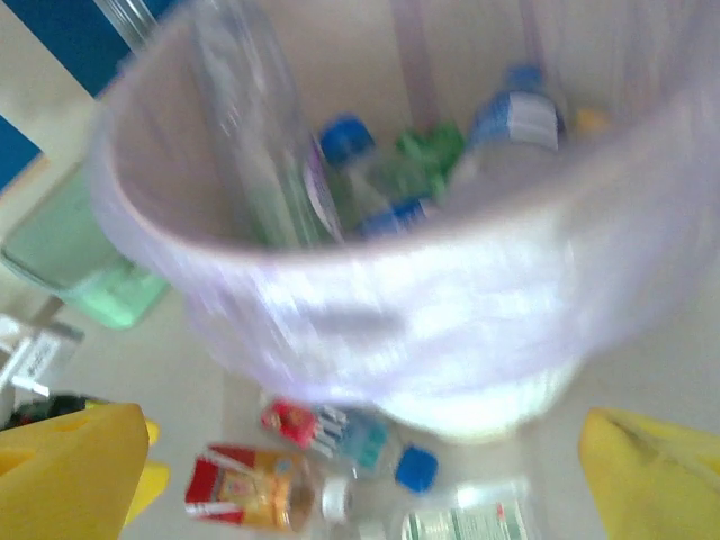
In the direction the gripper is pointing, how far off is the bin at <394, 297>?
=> Approximately 3.8cm.
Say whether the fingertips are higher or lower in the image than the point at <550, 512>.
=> Higher.
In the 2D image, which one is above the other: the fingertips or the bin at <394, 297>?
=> The bin at <394, 297>.
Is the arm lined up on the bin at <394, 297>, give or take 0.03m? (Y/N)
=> Y.
